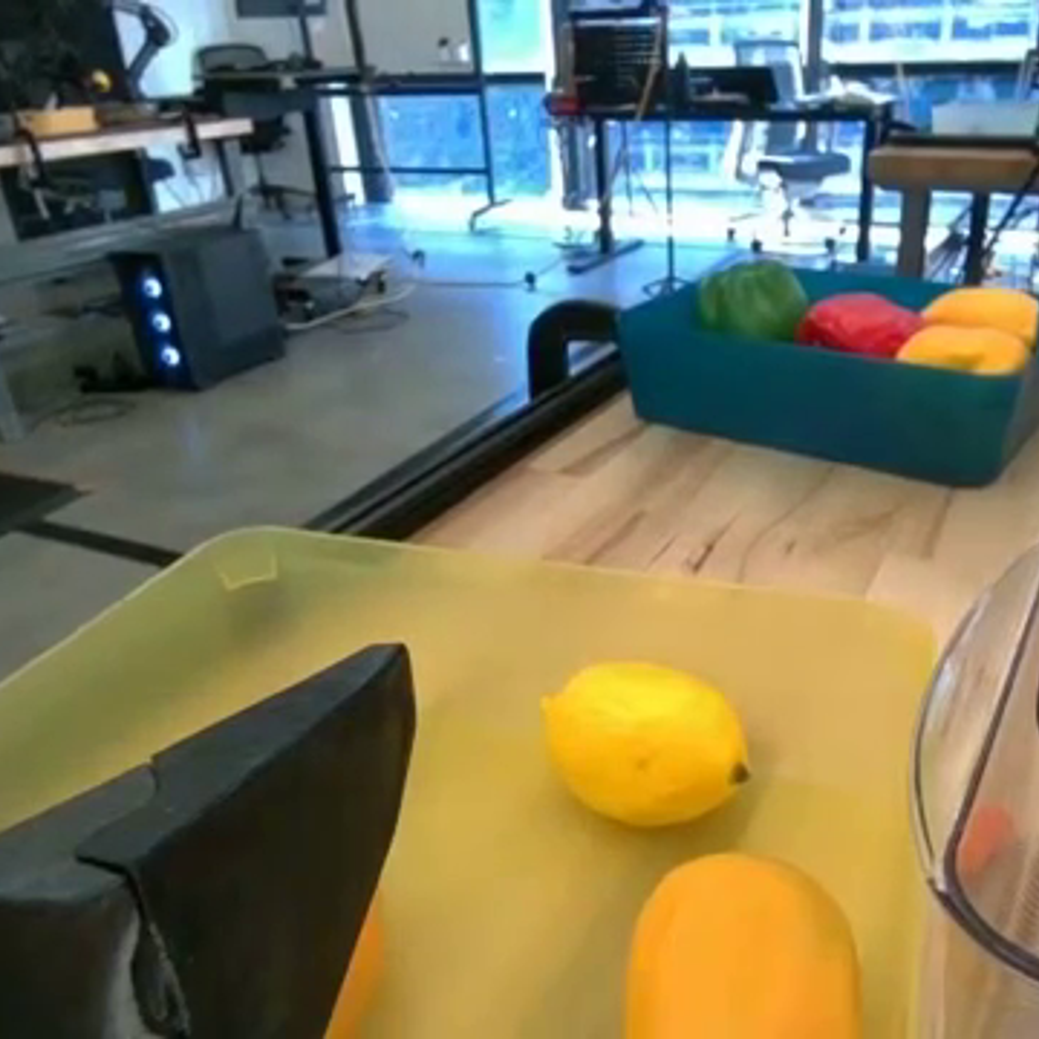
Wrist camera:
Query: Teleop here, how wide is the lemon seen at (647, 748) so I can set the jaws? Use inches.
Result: 2.3in.
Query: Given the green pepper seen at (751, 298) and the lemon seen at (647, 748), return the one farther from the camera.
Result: The green pepper.
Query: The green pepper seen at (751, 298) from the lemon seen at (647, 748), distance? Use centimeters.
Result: 40.2cm.
